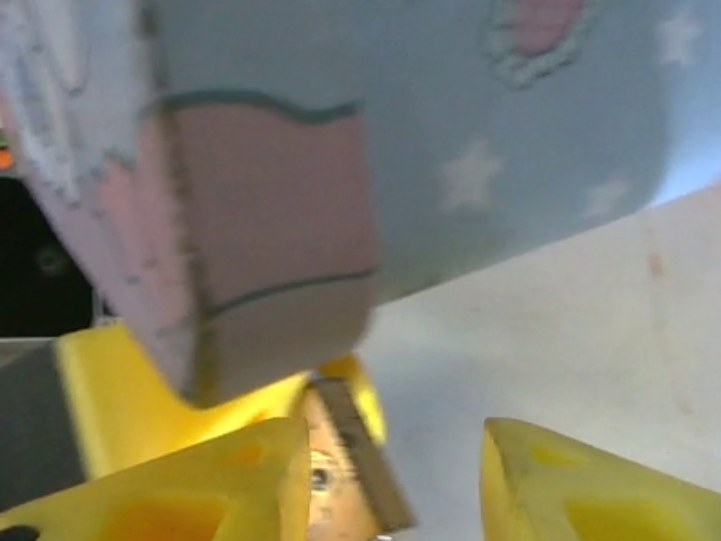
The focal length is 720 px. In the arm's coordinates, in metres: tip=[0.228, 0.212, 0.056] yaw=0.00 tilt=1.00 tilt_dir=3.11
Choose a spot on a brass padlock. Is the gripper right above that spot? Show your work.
Brass padlock: pixel (355, 467)
Going straight down, the gripper lands at: (637, 337)
Error right in the image ~ -0.009 m
Error up in the image ~ -0.010 m
Image right, in the arm's axes = (cos(yaw), sin(yaw)) = (cos(0.00), sin(0.00)) = (1.000, 0.000)
Image up, in the arm's axes = (-sin(yaw), cos(yaw)) = (0.000, 1.000)
Move = error right * image right + error up * image up = -0.009 * (1.000, 0.000) + (-0.010) * (0.000, 1.000) = (-0.009, -0.010) m
Goal = tip + move = (0.228, 0.212) + (-0.009, -0.010) = (0.219, 0.202) m
Length of the move = sqrt((-0.009)**2 + (-0.010)**2) = 0.013 m
Lined up (within 0.02 m)? 0.013 < 0.02, so yes
